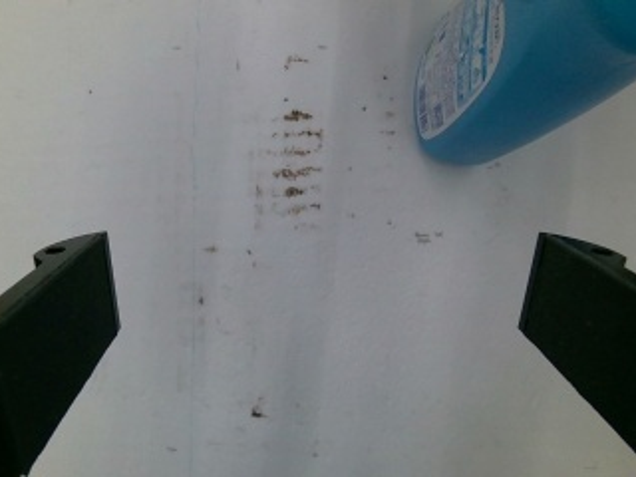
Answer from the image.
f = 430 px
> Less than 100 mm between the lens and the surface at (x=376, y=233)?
no
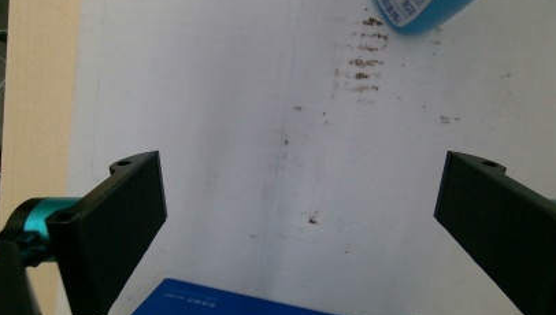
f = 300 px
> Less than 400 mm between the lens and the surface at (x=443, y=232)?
yes
